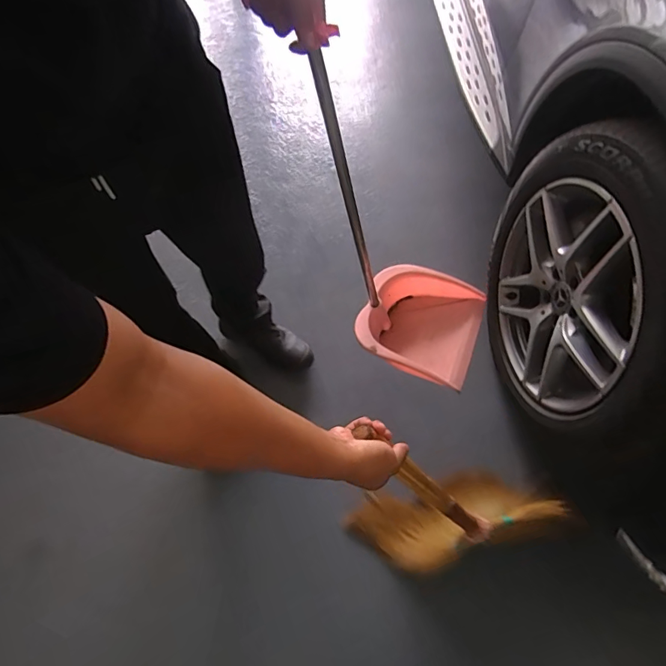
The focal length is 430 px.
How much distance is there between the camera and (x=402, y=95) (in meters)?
1.798

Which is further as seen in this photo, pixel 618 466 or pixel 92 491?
pixel 92 491

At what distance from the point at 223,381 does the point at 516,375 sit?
925 millimetres

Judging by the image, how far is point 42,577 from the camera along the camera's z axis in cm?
92.6

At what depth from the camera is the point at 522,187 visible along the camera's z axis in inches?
41.33

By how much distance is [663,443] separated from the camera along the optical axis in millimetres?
700

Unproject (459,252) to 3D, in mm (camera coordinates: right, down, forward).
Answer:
(490, -307, 1660)

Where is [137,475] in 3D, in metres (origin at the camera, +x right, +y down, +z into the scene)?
(-0.496, 0.366, 1.104)

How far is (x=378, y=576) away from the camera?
111.0 cm

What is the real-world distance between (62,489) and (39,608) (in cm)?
24.7

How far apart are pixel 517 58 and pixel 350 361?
89.1 cm

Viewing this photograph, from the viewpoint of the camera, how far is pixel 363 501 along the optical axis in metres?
1.037

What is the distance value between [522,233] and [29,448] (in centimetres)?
131.4

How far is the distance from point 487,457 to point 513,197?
2.188 feet

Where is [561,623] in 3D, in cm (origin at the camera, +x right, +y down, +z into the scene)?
(54.5, 69.3, 99.6)

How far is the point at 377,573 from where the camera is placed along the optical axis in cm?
111.3

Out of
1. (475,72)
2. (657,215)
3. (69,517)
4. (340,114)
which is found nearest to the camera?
(657,215)

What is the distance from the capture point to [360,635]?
1063mm

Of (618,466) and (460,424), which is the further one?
(460,424)

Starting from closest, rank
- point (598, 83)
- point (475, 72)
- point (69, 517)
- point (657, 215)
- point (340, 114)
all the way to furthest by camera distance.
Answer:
point (657, 215), point (598, 83), point (69, 517), point (475, 72), point (340, 114)

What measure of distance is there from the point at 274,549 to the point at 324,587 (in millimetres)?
163

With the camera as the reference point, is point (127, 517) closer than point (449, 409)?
Yes

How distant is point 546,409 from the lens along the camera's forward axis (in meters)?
0.965
